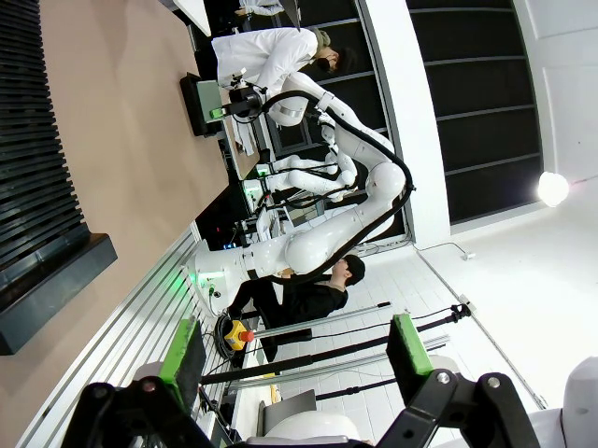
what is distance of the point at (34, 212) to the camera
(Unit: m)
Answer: 0.23m
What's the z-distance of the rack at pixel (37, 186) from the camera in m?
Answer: 0.24m
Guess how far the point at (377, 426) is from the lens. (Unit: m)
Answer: 2.46m
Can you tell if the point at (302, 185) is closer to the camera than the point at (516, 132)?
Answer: yes
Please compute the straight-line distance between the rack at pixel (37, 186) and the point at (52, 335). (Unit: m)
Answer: 0.14m
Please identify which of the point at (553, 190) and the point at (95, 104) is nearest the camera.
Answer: the point at (95, 104)
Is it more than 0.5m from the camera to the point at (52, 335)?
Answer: no
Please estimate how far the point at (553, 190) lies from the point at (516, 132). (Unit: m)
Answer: 2.99m
